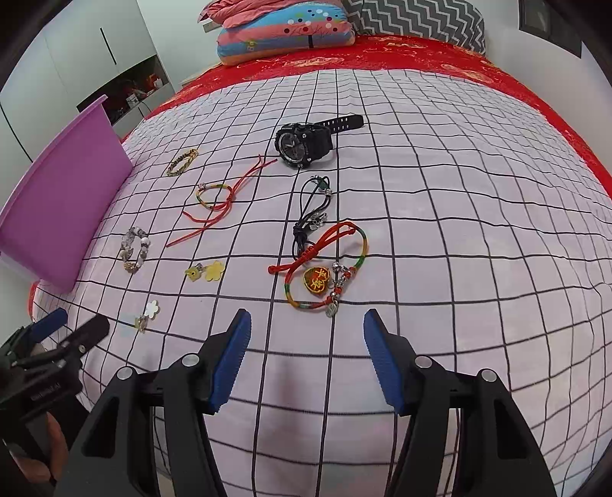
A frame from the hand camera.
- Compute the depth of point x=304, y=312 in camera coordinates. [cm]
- 16.7 cm
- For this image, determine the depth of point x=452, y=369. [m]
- 0.130 m
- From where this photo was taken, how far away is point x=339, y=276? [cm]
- 17.7 cm
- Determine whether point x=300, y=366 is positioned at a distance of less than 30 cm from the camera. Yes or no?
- yes
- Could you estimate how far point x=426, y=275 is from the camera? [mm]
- 166 mm
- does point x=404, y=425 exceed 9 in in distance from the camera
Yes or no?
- no
